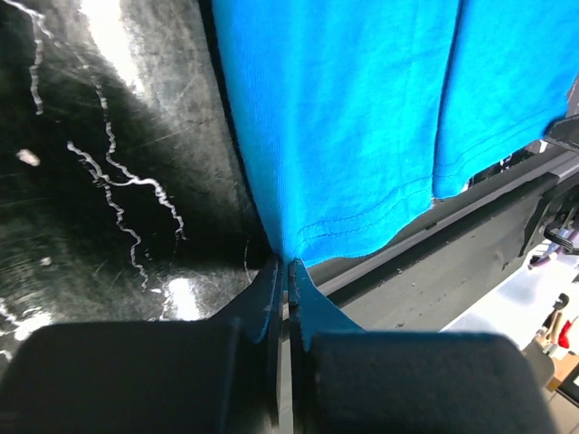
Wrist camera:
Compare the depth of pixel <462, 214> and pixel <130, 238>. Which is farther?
pixel <462, 214>
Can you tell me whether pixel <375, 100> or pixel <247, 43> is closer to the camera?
pixel <247, 43>
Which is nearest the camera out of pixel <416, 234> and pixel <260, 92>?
pixel <260, 92>
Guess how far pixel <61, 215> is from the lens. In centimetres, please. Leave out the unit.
9.3
